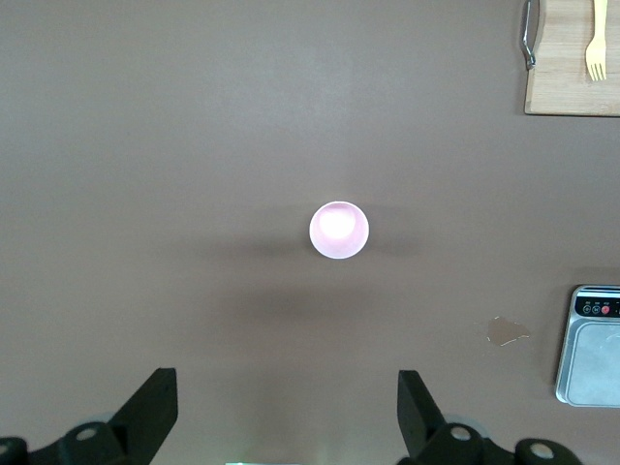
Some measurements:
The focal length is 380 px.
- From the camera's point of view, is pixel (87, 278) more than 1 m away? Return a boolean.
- false
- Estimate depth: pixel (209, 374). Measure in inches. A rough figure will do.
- 24 in
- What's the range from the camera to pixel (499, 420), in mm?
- 640 mm
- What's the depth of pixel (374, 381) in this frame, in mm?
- 623 mm
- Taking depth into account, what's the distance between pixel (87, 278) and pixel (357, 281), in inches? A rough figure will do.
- 17 in
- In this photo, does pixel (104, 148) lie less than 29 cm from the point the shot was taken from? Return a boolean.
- false
